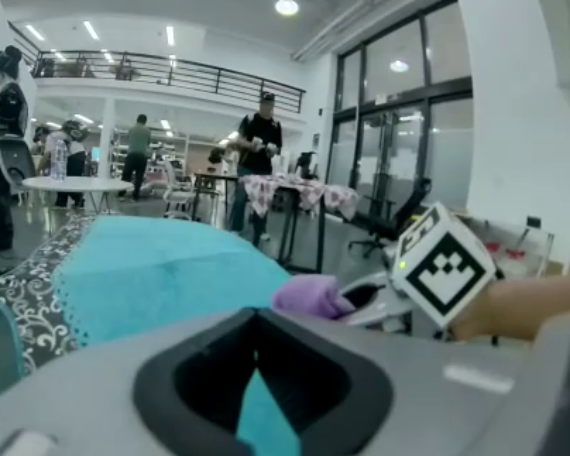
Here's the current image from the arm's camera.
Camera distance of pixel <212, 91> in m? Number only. 4.72
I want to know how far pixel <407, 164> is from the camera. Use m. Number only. 3.71
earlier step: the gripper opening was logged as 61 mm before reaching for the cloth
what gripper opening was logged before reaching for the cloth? 61 mm
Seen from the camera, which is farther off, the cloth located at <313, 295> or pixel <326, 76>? pixel <326, 76>
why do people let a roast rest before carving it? resting helps the meat hold onto its juices so it stays moist when you slice it.
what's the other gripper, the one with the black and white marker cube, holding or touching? a purple cloth
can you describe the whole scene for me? it's a big bright indoor space with white walls, a railed upper level and tall dark-framed glass doors. a table with a bright blue cloth is up close, and a marker cube sits on a gripper off to the right. a few people are standing around in the background near other tables and chairs.
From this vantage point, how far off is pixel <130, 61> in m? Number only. 3.48
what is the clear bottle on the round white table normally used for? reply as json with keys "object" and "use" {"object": "bottle", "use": "holding water or another drink"}
